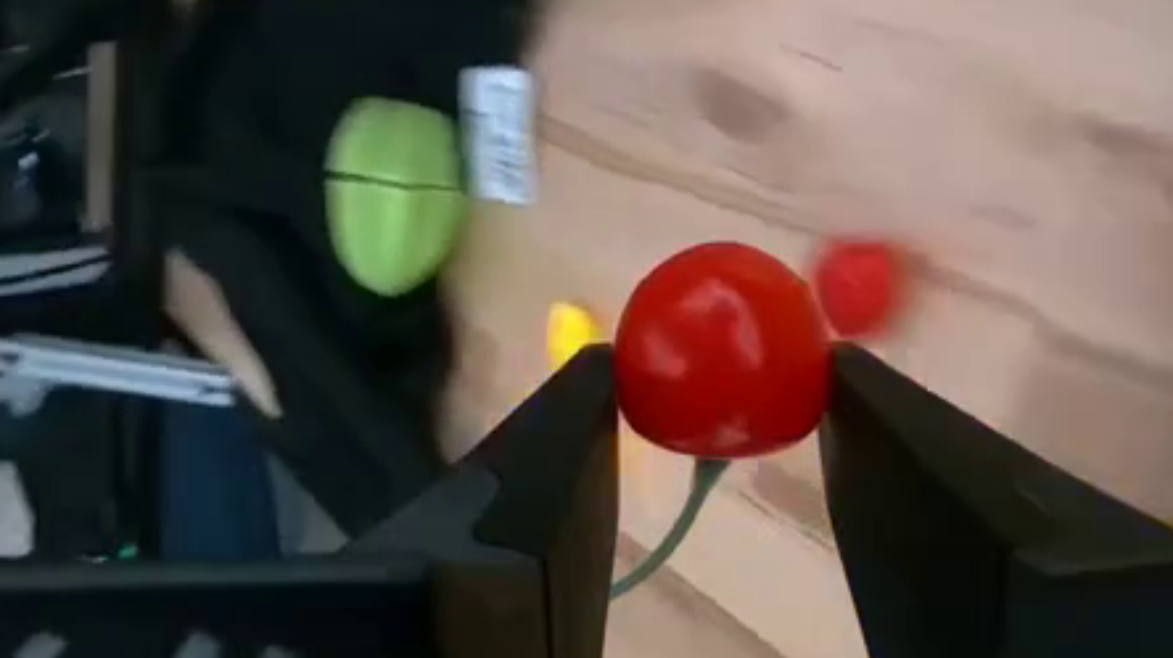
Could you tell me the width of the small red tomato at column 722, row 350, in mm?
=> Side to side, the width of the small red tomato at column 722, row 350 is about 24 millimeters.
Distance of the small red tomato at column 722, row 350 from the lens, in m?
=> From the viewpoint of this photo, the small red tomato at column 722, row 350 is 0.092 meters away.
